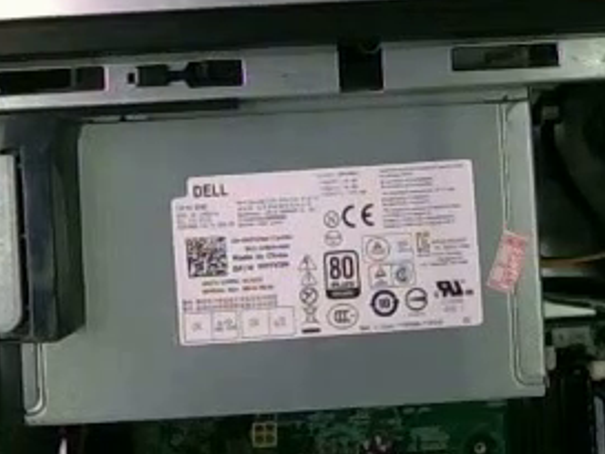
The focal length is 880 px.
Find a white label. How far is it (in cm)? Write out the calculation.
Position in the image: (362, 249)
Opposite edges: (175, 263), (476, 242)
Span in pixels = √((476 - 175)² + (263 - 242)²) = 302 px
Physical span ≈ 7.6 cm
Distance from the camera = focal length · physical span / span in pixels = 880 · 7.6 / 302 = 22.1 cm
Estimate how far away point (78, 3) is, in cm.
38.1
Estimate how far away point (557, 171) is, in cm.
37.6
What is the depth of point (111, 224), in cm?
22.2
